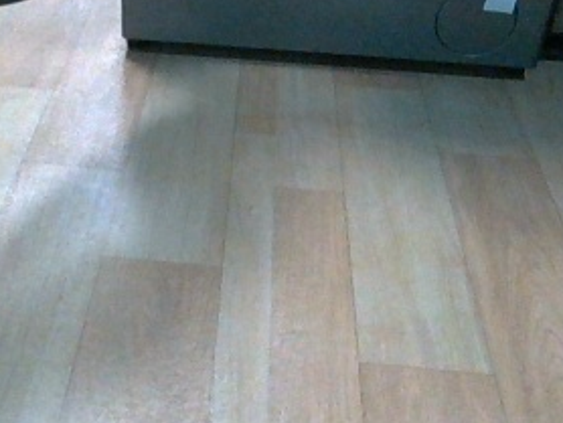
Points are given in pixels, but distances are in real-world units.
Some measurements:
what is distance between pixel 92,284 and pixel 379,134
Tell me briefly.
Just about 17.9 inches.
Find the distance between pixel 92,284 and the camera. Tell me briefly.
Maybe 32.6 inches.
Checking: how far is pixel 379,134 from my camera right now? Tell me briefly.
The camera is 43.1 inches from pixel 379,134.
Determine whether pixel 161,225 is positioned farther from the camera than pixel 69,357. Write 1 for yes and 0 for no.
1
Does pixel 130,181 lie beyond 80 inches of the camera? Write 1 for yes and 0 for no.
0
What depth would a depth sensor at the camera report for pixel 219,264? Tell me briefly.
Looks like 34.4 inches.
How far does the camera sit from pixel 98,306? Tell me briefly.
It's about 31.8 inches away.
